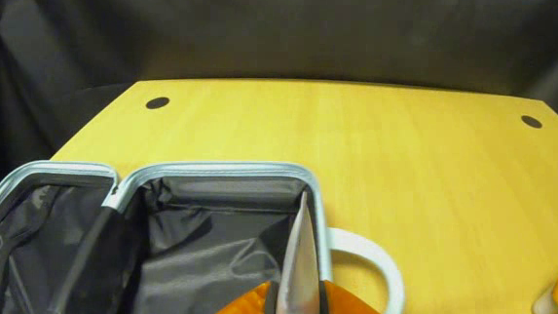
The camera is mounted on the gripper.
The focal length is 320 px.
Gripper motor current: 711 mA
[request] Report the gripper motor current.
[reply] 711 mA
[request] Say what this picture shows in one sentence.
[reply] An open case with a dark lining and pale blue edges sits on a yellow table, with a gripper's orange parts in the foreground.
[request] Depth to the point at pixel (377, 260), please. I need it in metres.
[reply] 0.266m
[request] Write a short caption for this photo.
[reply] Open case on a yellow table
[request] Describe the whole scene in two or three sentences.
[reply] A yellow table with dark round spots near its far corners stands in front of a black sheet-like backdrop. On its left side is an open, dark-lined case with pale blue rims, and a white curved piece sticks out beside it. Orange parts and a pointed grey piece of the gripper reach in from the bottom, and a small part of another object shows at the right edge.
